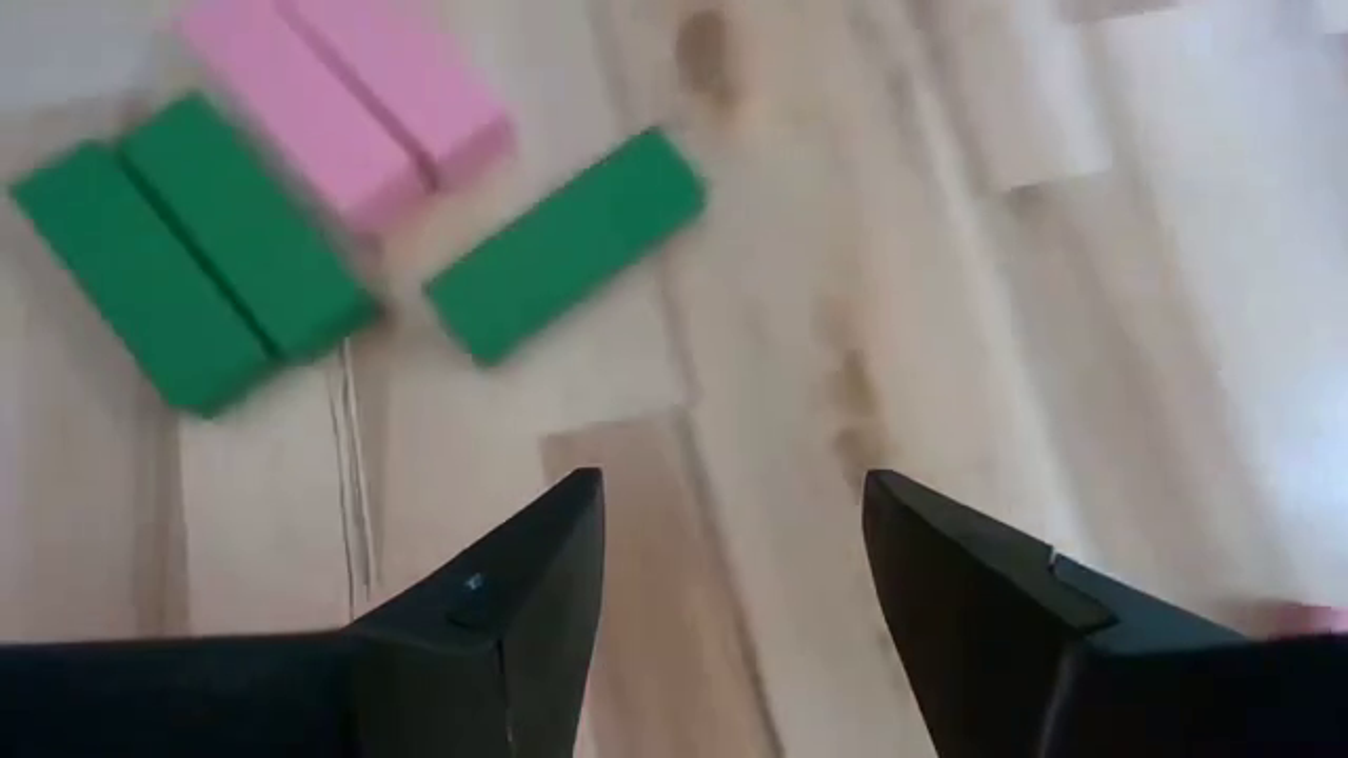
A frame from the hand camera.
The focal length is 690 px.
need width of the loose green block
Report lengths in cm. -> 2.7
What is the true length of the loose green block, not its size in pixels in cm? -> 7.3
